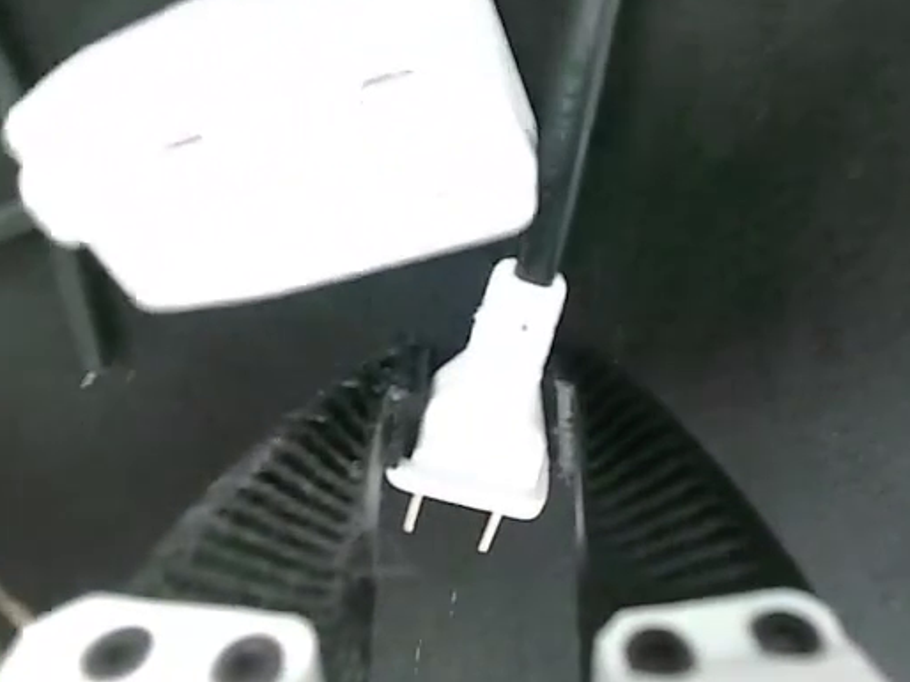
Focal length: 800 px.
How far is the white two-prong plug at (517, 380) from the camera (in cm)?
11.4
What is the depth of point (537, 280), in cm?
11.1
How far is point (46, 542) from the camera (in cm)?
15.2
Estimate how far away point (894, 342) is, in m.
0.12
